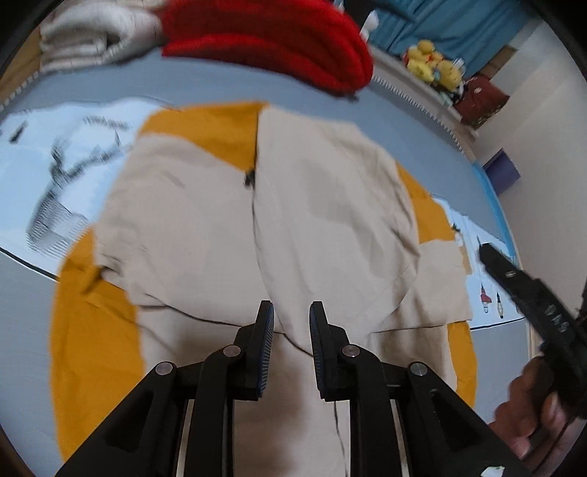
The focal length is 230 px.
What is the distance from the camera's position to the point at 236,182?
0.251 m

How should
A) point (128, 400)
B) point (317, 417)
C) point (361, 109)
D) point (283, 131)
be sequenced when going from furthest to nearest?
point (361, 109) → point (283, 131) → point (317, 417) → point (128, 400)

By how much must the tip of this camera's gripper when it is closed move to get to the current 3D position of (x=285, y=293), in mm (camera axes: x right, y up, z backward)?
(-7, -10, -93)

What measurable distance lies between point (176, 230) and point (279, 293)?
0.399 ft

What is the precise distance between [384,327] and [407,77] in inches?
47.35

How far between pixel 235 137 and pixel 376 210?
21.0cm

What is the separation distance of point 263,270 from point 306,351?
91 millimetres

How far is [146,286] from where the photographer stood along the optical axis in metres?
0.174

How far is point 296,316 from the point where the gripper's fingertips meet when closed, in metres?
0.093

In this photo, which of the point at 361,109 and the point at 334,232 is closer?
the point at 334,232

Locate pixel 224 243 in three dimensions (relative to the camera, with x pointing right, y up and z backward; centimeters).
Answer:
(-6.8, 0.5, -22.1)

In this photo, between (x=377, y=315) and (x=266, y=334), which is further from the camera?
(x=377, y=315)

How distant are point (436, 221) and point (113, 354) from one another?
557 mm

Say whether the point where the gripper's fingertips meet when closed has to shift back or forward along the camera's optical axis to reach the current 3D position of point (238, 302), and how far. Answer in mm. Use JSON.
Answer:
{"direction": "forward", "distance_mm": 72}

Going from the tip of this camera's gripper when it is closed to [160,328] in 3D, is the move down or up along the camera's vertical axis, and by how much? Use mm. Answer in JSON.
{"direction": "down", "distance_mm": 35}

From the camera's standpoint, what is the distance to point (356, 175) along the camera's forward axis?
0.303 metres

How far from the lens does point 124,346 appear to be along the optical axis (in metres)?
0.145

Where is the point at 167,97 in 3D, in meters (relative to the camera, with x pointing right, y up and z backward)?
(-0.229, 0.278, -0.299)

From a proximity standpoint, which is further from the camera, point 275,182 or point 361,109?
point 361,109

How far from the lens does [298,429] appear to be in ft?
0.542

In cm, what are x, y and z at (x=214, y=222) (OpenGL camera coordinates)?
(-8.1, 2.7, -22.4)

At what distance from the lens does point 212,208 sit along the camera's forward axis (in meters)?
0.229

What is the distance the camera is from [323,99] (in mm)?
476

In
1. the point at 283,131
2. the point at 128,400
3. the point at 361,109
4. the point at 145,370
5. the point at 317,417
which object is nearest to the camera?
the point at 128,400

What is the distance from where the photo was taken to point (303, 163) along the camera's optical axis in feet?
0.923

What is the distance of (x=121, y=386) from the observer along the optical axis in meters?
0.128

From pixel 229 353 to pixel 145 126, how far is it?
312 millimetres
